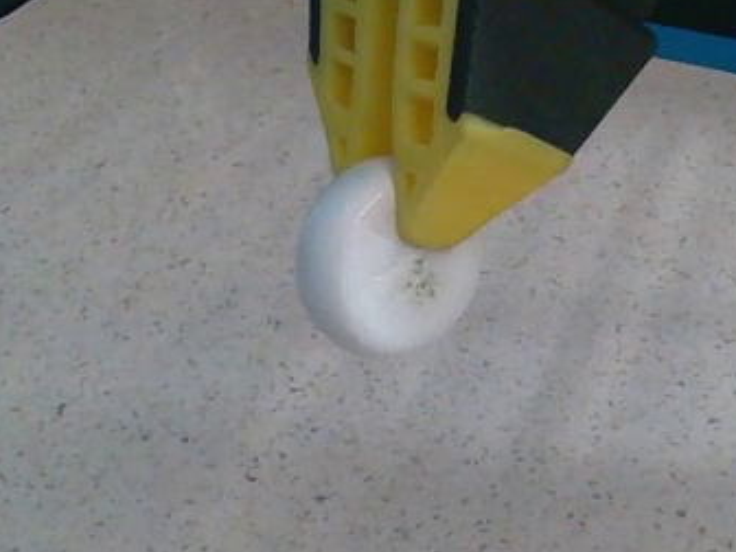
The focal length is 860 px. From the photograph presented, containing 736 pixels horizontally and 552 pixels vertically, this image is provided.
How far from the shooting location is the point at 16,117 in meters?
0.565

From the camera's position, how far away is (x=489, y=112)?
0.564ft

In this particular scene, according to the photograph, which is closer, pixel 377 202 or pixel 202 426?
pixel 377 202

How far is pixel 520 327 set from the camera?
40.2 centimetres

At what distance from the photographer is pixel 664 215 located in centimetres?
45.2

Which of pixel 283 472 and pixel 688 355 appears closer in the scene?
pixel 283 472

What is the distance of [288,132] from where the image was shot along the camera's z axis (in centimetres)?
53.3

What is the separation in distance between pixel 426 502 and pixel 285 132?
0.274 meters

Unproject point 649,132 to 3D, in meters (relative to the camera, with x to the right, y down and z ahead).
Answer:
(0.170, -0.086, 0.508)

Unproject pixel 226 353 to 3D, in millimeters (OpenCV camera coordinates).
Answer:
(-65, 37, 404)

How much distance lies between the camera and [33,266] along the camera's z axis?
46.1cm

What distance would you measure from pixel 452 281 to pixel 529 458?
166 mm

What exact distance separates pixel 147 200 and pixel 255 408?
0.168 metres

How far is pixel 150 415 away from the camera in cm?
38.2

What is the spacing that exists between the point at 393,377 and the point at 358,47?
0.700 ft

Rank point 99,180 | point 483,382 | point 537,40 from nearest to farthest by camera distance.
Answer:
point 537,40, point 483,382, point 99,180

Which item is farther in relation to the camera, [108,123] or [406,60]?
[108,123]

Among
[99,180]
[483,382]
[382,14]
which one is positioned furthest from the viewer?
[99,180]

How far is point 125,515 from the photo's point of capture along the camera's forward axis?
0.345 metres

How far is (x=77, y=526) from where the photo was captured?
0.343 m

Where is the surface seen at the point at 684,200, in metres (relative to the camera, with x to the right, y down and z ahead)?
(0.175, -0.042, 0.460)

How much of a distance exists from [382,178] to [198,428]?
8.47 inches

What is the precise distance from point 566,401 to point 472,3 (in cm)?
24.1
